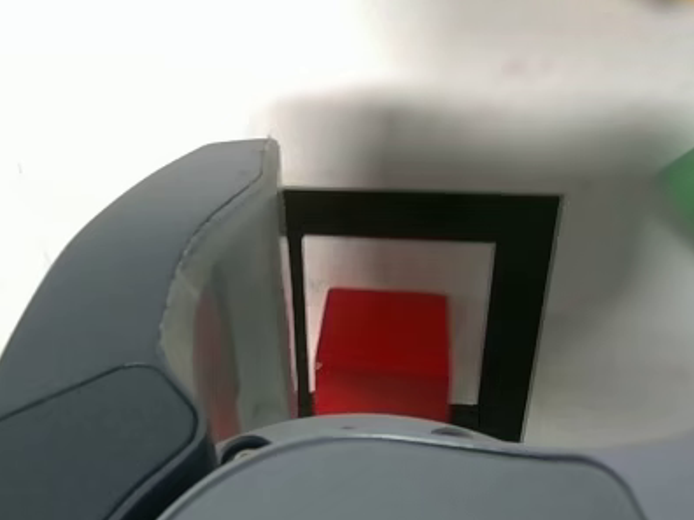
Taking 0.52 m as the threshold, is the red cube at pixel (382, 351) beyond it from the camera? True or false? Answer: False.
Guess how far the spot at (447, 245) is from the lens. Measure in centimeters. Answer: 22.5 cm.
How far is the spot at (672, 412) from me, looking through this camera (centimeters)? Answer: 25.5 cm.
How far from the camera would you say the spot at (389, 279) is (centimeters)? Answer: 23.4 cm.
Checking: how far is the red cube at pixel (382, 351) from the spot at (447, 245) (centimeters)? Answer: 4.1 cm.
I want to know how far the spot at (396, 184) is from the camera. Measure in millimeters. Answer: 214 mm.
